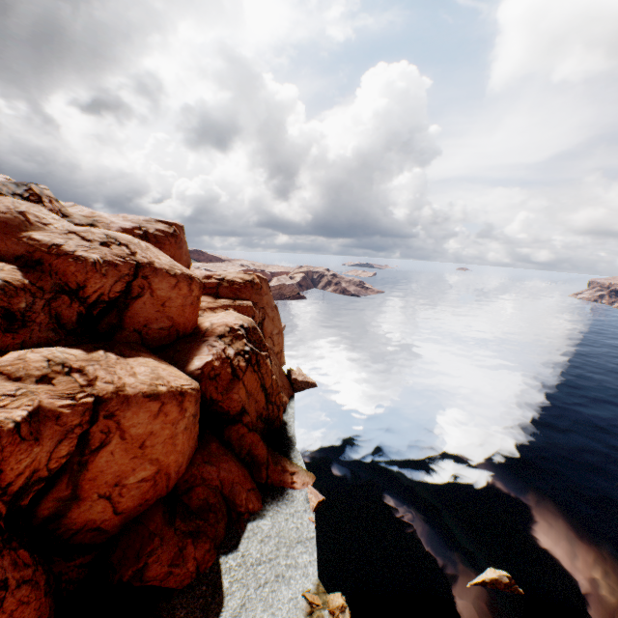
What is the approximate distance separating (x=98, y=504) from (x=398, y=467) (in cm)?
3102

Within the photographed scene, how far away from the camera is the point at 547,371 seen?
70.8 m

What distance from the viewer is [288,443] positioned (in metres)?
41.1

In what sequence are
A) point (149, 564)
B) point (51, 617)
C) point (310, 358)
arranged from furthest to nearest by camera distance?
point (310, 358)
point (149, 564)
point (51, 617)

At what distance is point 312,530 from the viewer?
96.0ft

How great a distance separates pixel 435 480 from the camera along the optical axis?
3638 cm

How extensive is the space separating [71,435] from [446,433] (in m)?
45.0

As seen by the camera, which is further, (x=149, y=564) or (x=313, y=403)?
(x=313, y=403)

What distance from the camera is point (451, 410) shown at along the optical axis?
170 ft

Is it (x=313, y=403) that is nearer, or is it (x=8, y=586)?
(x=8, y=586)

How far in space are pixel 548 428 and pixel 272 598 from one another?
4761 centimetres

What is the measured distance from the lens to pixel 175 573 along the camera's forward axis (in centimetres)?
2209

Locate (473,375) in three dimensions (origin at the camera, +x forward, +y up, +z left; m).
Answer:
(66.62, -14.26, -35.50)

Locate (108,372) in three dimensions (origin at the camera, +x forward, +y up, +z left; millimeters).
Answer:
(24047, -4922, 15593)

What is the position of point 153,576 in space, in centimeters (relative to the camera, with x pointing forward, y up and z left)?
(2155, -1869, 1087)

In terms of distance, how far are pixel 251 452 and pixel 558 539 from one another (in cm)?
3121

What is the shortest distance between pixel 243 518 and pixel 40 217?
112 feet

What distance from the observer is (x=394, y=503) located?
3281 centimetres

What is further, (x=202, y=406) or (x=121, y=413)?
(x=202, y=406)

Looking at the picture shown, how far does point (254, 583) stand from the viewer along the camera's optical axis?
23.5m

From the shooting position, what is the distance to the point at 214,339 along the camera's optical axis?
3694cm

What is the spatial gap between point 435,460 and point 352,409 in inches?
568

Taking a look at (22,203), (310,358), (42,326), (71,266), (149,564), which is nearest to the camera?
(149,564)
